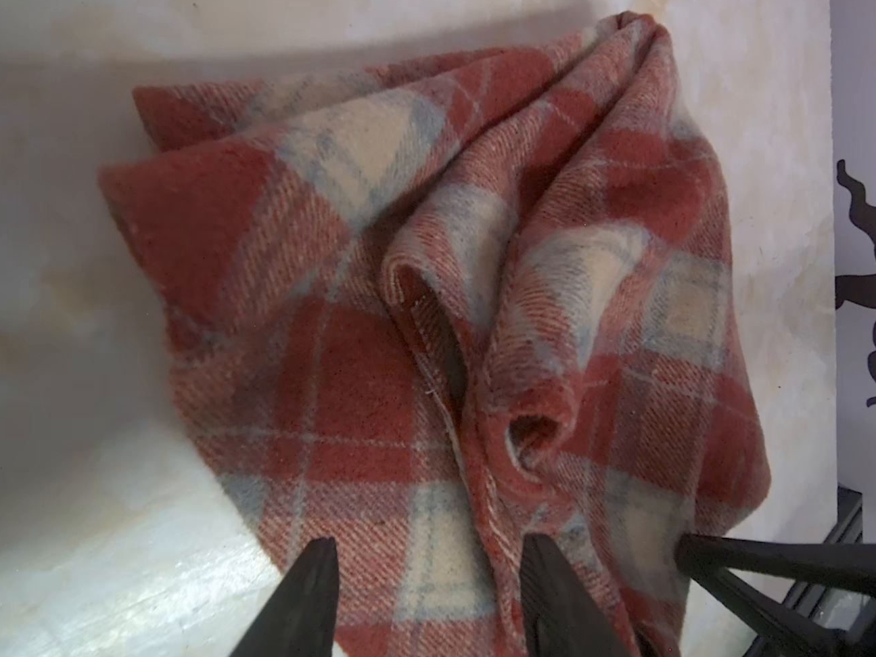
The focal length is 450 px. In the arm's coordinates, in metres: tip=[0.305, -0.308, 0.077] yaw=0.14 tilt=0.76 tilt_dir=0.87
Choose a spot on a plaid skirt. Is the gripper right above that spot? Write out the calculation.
Plaid skirt: at (401, 313)
Going straight down, the gripper lands at: (325, 493)
Offset right in the image ≈ 0.019 m
Offset up in the image ≈ 0.051 m
Image right, in the arm's axes = (cos(yaw), sin(yaw)) = (cos(0.14), sin(0.14)) = (0.990, 0.140)
Image up, in the arm's axes = (-sin(yaw), cos(yaw)) = (-0.140, 0.990)
Move = offset right * image right + offset up * image up = 0.019 * (0.990, 0.140) + 0.051 * (-0.140, 0.990) = (0.012, 0.053) m
Target = tip + move = (0.305, -0.308) + (0.012, 0.053) = (0.317, -0.255) m
Distance to move = sqrt(0.012^2 + 0.053^2) = 0.054 m
Lined up (within 0.02 m)? 0.054 >= 0.02, so no
